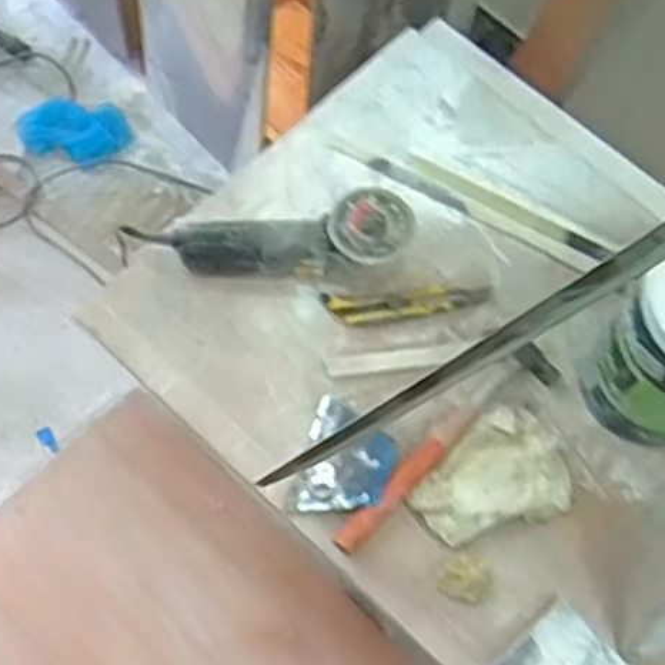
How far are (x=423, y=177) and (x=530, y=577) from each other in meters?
0.513

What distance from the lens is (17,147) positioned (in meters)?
1.791

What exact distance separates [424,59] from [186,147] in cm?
72.5

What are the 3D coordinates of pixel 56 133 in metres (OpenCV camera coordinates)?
(-0.559, -0.397, 1.802)

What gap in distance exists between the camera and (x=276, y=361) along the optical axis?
1.025 meters

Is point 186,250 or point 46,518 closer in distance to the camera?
point 186,250

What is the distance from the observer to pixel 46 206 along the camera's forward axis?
1.714 m

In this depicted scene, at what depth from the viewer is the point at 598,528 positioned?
974 millimetres

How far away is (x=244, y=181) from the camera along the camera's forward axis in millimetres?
1125

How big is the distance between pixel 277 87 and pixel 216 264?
92.2 cm

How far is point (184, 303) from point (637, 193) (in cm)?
59.7

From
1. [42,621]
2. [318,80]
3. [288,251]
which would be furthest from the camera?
[318,80]

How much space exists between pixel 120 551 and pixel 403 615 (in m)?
0.682

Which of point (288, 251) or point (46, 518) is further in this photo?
point (46, 518)

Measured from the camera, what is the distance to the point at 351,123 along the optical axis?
117.4cm

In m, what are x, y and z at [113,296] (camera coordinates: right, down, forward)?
(-0.257, -0.041, 1.029)

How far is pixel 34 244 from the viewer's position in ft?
5.566

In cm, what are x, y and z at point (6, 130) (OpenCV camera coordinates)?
(-66.2, -40.5, 180.8)

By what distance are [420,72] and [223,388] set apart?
53.0cm

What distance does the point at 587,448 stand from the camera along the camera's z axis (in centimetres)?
102.4

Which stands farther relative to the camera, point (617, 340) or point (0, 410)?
point (0, 410)

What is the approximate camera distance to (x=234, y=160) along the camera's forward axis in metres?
1.807

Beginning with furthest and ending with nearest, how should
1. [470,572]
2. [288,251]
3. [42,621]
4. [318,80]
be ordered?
[318,80] > [42,621] > [288,251] > [470,572]
